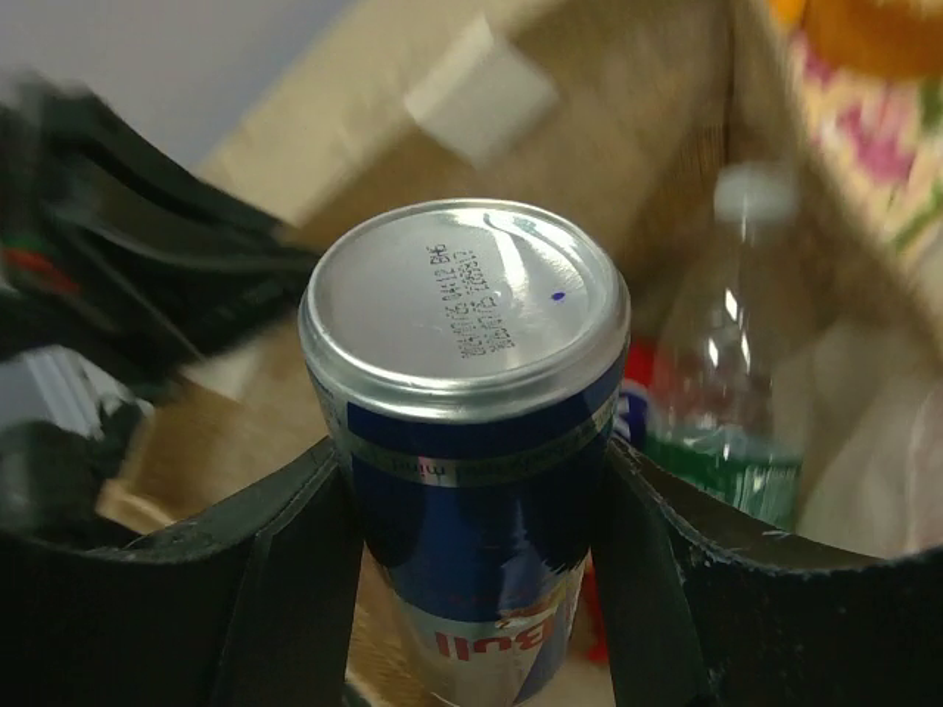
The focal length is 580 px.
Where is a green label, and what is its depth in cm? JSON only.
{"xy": [758, 486], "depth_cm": 21.3}
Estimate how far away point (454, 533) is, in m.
0.092
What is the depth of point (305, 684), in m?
0.090
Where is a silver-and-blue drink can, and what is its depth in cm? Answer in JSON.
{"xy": [466, 320], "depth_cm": 8.1}
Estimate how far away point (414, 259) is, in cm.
9.2
